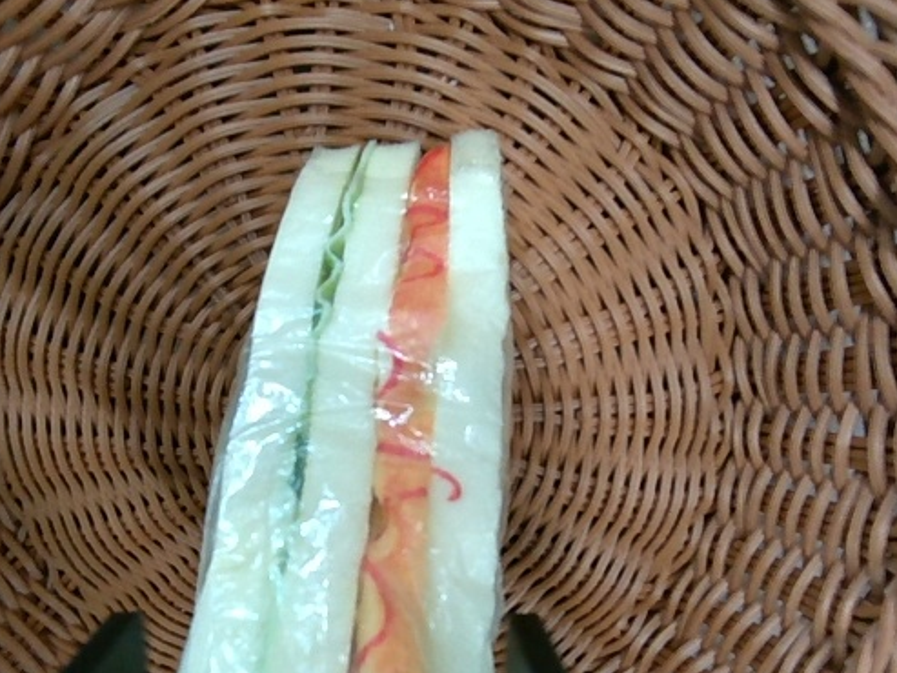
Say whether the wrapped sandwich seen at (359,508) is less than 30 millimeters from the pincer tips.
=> No
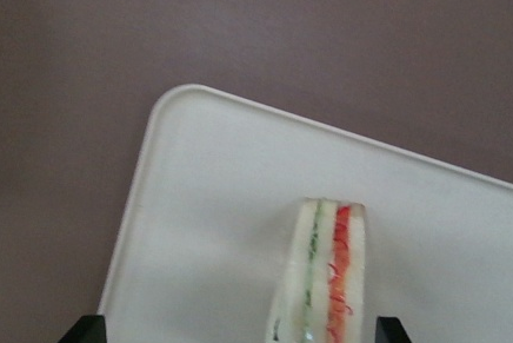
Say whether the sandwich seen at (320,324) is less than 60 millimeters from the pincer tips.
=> No
